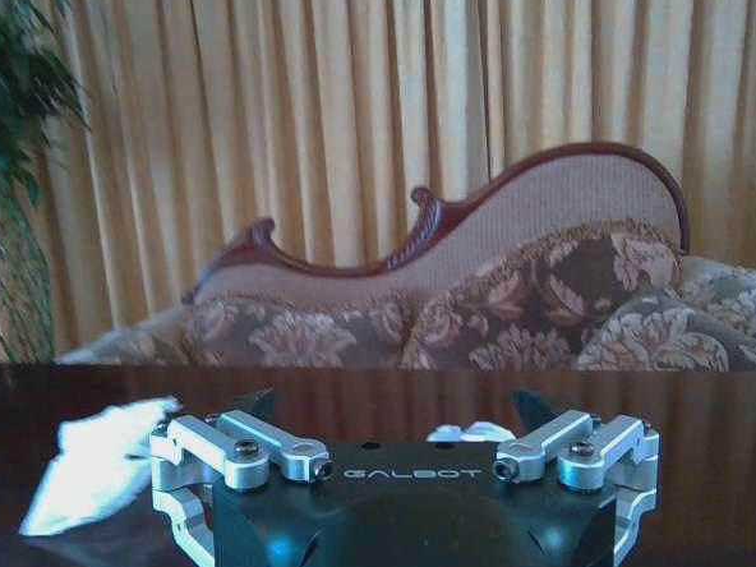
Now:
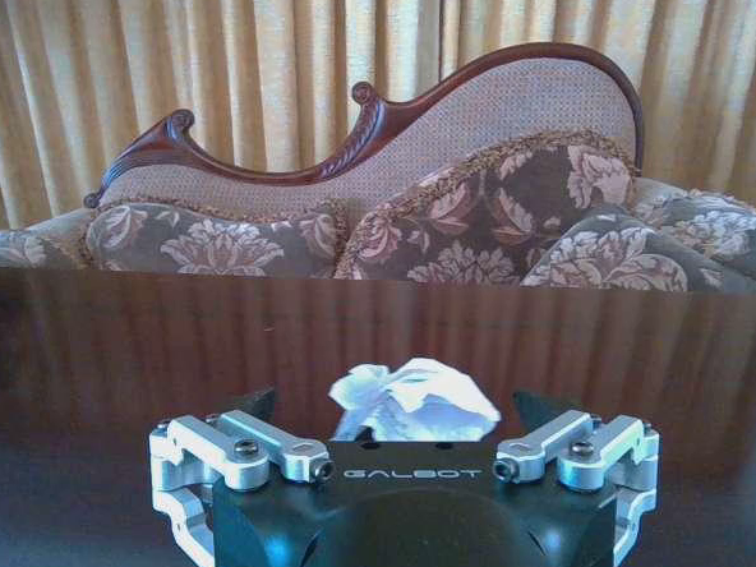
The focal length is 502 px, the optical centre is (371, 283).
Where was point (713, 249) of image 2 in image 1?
out of view
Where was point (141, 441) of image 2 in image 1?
hidden
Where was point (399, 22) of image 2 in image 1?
[449, 130]
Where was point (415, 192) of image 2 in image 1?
[472, 280]
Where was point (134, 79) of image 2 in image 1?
[222, 192]
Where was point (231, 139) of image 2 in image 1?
[304, 239]
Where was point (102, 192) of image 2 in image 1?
[197, 290]
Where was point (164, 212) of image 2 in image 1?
[251, 306]
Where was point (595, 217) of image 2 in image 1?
[639, 300]
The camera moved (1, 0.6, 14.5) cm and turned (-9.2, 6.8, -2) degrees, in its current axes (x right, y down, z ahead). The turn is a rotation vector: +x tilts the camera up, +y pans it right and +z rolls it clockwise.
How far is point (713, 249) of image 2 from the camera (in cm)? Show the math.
Match in image 1: out of view, so can't triangulate
Depth ~ 87.5 cm
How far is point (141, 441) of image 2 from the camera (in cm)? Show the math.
Match in image 1: hidden, so can't triangulate
Depth ~ 20.0 cm
